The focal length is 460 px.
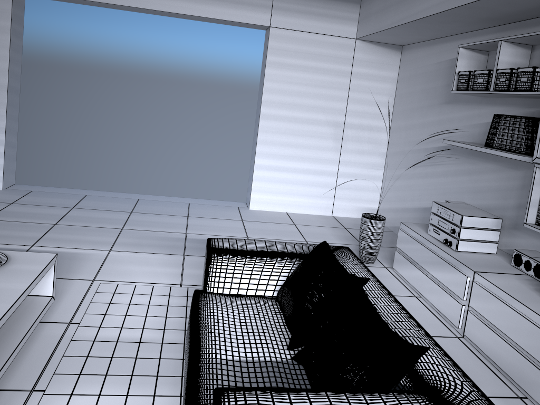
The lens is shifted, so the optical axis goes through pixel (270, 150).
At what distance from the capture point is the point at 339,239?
4.94 meters

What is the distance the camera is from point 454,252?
338 cm

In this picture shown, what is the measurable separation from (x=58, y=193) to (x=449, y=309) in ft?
14.4

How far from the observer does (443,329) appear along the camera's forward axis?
10.2 ft

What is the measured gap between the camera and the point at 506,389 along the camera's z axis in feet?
8.22

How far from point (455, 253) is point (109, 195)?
401 centimetres

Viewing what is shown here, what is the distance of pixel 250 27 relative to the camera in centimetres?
571

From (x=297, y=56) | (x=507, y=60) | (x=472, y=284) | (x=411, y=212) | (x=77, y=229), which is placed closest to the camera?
(x=472, y=284)

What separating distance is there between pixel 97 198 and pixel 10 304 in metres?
3.51

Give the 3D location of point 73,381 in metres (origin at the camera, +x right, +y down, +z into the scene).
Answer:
(-0.91, 1.07, 2.15)

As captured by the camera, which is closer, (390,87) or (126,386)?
(126,386)

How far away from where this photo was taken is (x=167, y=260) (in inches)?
149

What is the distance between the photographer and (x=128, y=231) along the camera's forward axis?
438cm

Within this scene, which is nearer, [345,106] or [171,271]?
[171,271]

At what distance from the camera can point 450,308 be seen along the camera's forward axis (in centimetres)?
319

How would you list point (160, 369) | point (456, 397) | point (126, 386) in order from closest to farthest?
point (456, 397), point (126, 386), point (160, 369)

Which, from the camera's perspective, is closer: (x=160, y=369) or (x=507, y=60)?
(x=160, y=369)

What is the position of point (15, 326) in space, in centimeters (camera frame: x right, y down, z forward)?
(-125, 87, 229)

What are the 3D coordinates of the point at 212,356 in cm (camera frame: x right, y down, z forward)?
(-24, 86, 193)

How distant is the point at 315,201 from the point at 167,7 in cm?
292

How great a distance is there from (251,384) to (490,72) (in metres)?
2.83

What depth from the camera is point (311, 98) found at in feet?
18.6

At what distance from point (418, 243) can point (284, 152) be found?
2.36m
